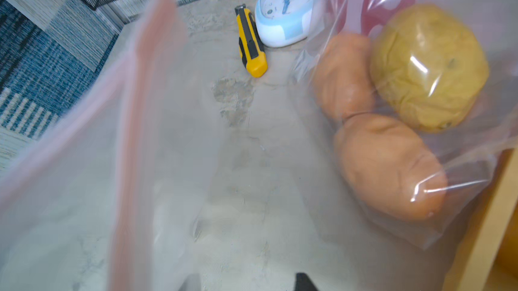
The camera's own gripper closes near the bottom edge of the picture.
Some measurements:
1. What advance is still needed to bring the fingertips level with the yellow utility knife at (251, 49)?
285 mm.
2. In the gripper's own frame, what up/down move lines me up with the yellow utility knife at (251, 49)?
Up 106 mm.
